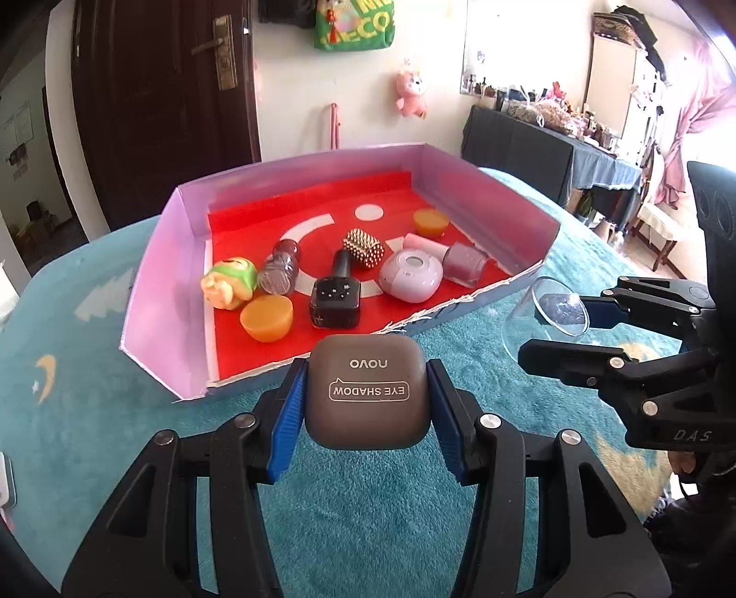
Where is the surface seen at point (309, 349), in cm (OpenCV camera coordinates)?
(-3.6, 3.6, 17.8)

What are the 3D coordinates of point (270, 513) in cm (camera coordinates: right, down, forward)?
(-4.8, 11.2, 10.7)

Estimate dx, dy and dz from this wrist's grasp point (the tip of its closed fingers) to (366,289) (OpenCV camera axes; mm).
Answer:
(1, -38, 92)

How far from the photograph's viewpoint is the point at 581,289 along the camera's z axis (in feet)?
0.754

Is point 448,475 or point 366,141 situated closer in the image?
point 448,475

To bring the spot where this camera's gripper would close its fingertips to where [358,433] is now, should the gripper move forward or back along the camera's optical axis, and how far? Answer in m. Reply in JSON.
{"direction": "back", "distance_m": 0.038}

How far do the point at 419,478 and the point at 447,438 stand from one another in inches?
2.60

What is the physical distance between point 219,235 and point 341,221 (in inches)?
5.28

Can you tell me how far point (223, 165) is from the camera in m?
0.786

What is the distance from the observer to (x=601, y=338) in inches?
7.27

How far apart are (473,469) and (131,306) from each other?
0.556 ft

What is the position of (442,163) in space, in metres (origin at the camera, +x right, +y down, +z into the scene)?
(0.093, -0.156, 0.306)

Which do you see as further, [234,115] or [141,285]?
[234,115]

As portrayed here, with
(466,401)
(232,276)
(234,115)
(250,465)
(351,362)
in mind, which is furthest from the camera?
(234,115)

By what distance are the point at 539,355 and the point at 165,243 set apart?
25.9cm

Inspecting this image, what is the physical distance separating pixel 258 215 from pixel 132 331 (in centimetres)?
20.3

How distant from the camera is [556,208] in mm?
366

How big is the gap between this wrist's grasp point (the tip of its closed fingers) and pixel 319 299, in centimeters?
6.9

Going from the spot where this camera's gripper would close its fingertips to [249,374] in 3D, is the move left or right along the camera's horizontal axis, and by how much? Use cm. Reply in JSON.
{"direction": "left", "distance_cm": 5.5}

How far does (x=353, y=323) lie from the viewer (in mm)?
188

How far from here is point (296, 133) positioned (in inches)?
40.99

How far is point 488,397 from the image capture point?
15.8 cm

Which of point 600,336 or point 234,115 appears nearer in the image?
point 600,336

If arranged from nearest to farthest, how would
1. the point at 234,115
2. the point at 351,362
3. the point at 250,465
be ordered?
the point at 250,465 < the point at 351,362 < the point at 234,115

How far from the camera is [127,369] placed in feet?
0.512

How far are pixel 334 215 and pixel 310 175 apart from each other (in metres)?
0.053

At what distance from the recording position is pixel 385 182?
0.327 metres
